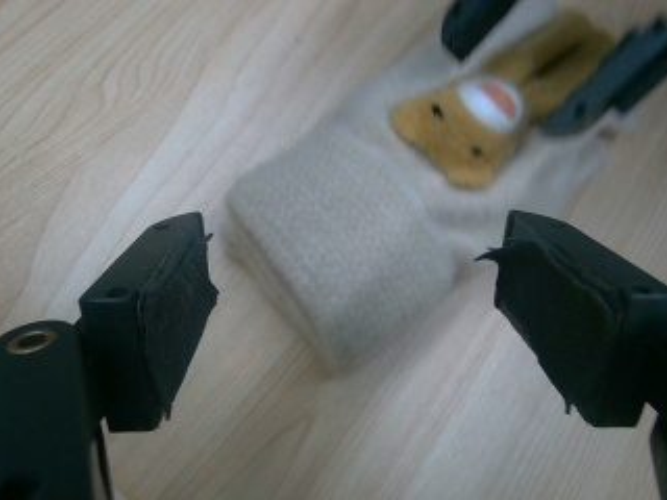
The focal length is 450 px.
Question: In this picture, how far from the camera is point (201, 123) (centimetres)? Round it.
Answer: Looking through the camera, point (201, 123) is about 20 centimeters away.

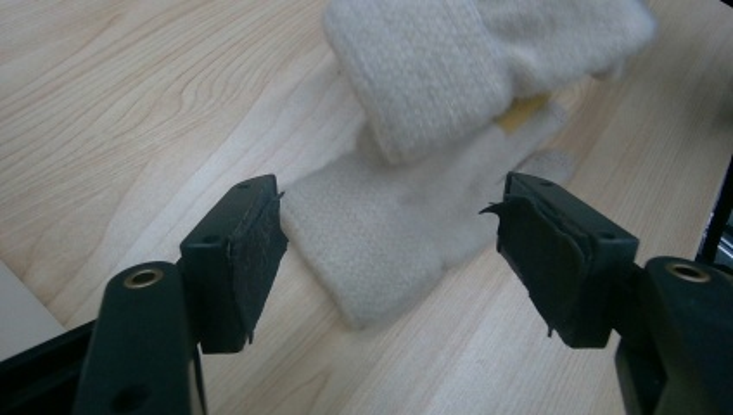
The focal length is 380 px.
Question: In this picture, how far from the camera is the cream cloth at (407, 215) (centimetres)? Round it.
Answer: Looking through the camera, the cream cloth at (407, 215) is about 18 centimeters away.

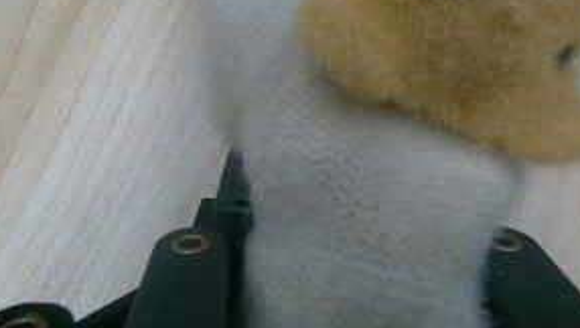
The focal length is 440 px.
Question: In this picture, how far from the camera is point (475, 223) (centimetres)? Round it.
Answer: Looking through the camera, point (475, 223) is about 6 centimeters away.

